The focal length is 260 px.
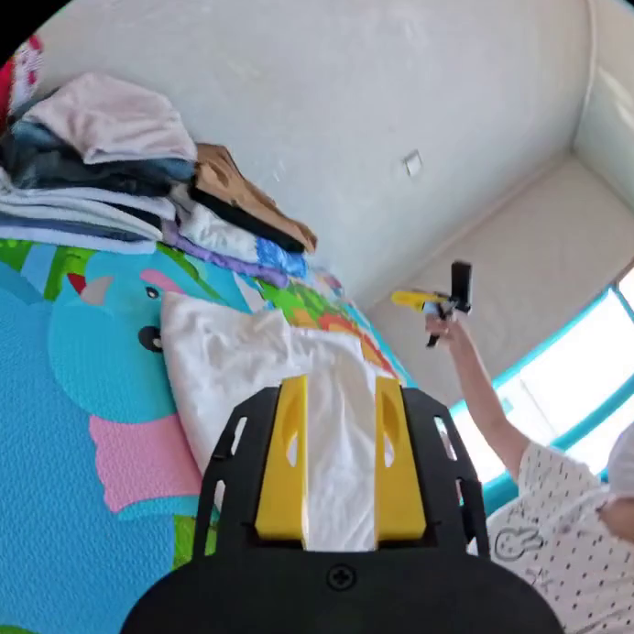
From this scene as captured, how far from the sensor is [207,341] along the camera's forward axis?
0.391 metres

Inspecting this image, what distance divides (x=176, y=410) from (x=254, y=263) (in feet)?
1.692

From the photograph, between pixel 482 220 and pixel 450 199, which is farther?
pixel 482 220

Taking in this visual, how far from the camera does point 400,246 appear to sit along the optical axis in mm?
1877

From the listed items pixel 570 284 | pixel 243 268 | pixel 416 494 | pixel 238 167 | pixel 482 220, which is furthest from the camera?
pixel 482 220

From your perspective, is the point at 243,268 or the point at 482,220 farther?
the point at 482,220

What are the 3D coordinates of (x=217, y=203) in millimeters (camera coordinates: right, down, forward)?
(-249, -289, 608)

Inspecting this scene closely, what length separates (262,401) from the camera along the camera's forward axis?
0.327 ft

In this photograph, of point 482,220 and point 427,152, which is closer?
point 427,152

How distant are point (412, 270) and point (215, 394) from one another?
89.50 inches

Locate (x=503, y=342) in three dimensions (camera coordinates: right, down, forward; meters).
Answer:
(1.543, 0.143, 1.792)

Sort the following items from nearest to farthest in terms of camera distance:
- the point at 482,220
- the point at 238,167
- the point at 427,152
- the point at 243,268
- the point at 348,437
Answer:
the point at 348,437, the point at 243,268, the point at 238,167, the point at 427,152, the point at 482,220

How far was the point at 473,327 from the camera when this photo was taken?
195.1 cm

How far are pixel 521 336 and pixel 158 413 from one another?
7.773 ft

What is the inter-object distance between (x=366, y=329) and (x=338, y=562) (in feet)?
4.117

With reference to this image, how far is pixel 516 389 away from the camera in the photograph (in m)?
1.828

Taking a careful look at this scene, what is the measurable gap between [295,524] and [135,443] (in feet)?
0.928

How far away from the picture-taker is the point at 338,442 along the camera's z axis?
1.431 ft

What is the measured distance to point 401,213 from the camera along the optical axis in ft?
5.145

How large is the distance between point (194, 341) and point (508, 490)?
273.4 centimetres

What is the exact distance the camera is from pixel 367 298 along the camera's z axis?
89.64 inches

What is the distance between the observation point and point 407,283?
2.341m

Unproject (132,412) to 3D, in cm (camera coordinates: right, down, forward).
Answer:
(-22.9, 10.2, 25.7)
